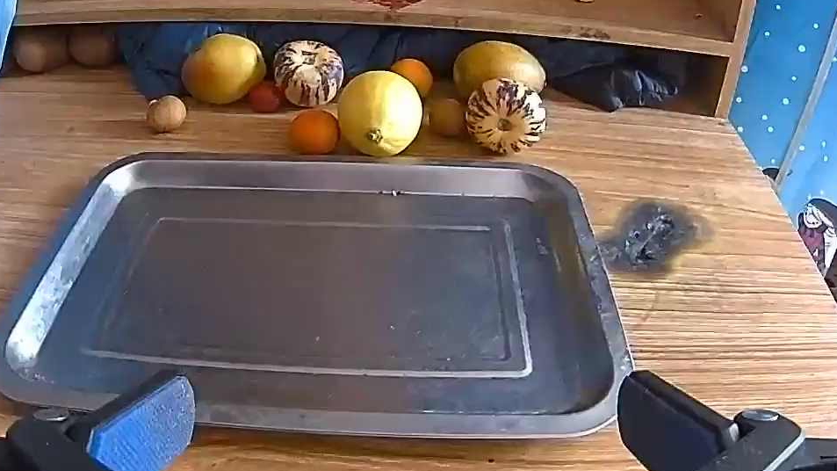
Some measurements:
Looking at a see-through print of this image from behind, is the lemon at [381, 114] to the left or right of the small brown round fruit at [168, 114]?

left

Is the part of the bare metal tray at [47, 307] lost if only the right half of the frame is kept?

yes

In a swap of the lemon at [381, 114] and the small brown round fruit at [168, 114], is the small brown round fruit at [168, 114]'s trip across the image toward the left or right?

right

